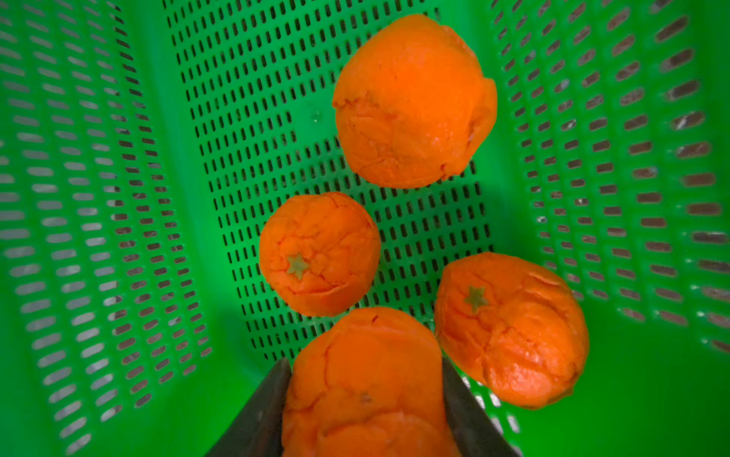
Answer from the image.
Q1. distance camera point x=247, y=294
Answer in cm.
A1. approx. 17.6 cm

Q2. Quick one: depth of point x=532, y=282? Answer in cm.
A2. approx. 10.5 cm

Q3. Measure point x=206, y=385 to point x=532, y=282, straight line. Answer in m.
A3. approx. 0.187 m

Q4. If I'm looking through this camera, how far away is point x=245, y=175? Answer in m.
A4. approx. 0.171 m

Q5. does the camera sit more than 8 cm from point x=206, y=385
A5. yes

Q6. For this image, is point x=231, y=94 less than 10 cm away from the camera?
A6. no

